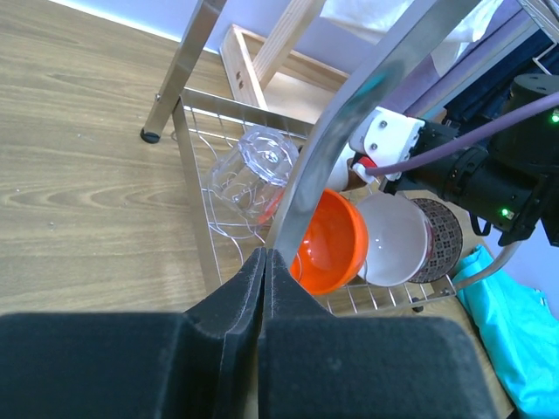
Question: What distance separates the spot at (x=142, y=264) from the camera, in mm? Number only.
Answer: 334

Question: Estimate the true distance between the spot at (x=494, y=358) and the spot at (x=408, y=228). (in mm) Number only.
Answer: 365

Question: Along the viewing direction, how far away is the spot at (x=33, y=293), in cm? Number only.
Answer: 27.3

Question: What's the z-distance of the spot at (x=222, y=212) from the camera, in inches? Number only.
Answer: 16.4

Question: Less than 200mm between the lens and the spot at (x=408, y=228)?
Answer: No

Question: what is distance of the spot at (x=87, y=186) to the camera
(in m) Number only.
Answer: 0.345

